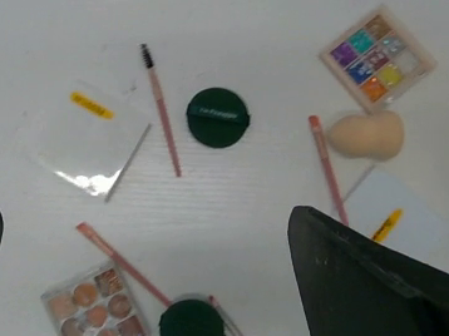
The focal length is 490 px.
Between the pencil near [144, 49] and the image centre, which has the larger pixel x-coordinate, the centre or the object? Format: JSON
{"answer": "the centre"}
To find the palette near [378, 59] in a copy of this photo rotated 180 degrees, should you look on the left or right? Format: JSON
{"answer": "left"}
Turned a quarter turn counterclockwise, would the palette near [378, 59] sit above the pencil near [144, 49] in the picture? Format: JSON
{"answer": "yes"}
